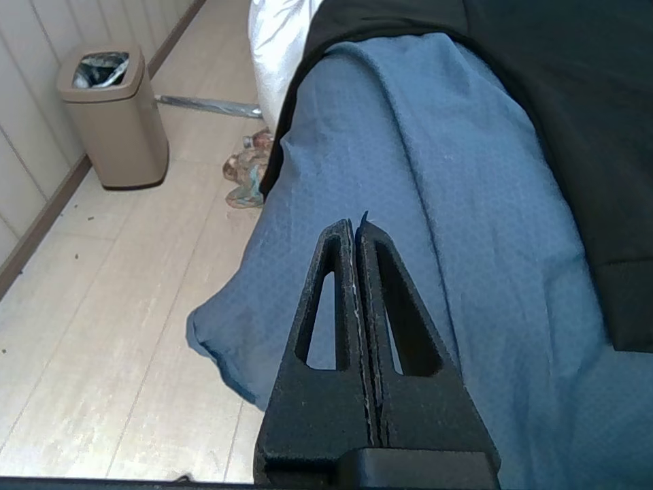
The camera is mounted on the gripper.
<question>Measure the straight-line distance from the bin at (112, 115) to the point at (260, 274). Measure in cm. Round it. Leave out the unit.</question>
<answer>87</answer>
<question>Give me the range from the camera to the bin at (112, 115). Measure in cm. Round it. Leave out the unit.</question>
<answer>103</answer>
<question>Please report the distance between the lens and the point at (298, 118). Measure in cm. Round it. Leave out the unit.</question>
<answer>51</answer>
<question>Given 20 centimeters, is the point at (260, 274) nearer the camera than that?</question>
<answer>nope</answer>
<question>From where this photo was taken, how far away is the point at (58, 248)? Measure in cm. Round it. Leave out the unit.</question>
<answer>107</answer>
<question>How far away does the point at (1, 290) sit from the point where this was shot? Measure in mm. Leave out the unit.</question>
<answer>974</answer>
